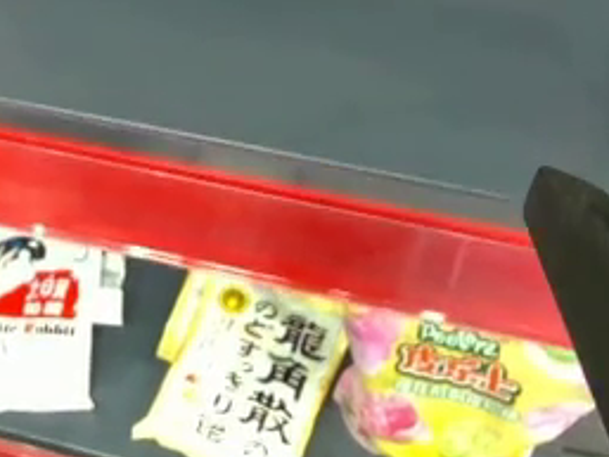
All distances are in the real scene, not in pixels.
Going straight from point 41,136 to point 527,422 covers 16.4 in.
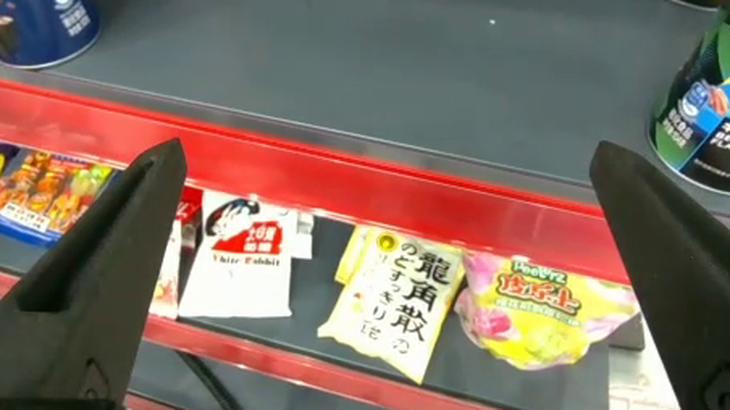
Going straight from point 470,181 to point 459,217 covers 0.8 in.
